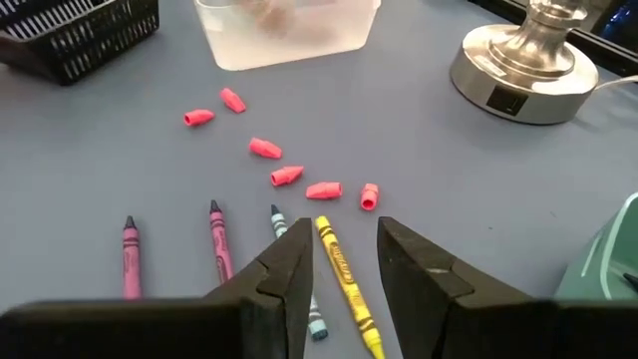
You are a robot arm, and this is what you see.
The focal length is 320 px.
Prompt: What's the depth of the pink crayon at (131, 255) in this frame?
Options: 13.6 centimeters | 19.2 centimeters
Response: 19.2 centimeters

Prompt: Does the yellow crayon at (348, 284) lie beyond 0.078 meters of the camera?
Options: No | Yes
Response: Yes

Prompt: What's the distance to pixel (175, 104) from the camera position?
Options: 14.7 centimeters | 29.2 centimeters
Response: 29.2 centimeters

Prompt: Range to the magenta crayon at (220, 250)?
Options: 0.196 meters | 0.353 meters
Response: 0.196 meters

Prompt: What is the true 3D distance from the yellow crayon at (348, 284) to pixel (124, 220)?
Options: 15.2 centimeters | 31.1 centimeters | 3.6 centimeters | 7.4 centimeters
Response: 15.2 centimeters

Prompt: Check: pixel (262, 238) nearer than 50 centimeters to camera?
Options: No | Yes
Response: Yes

